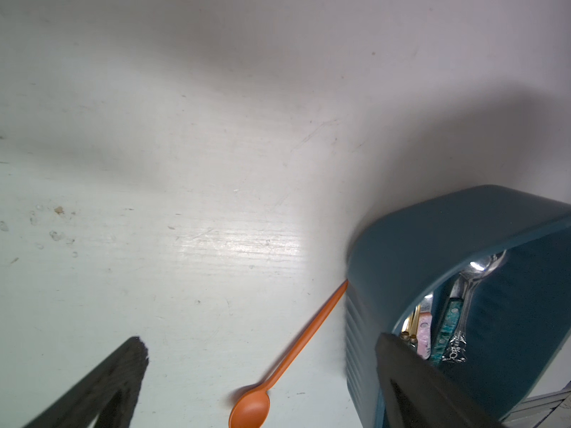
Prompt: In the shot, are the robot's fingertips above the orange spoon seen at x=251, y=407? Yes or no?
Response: Yes

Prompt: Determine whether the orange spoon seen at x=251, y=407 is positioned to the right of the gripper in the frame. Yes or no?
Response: No

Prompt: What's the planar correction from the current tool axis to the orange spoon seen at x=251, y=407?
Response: Left: 12 mm, then down: 177 mm

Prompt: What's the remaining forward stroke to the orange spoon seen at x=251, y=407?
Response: 65 mm

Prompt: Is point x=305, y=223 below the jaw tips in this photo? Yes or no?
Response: No

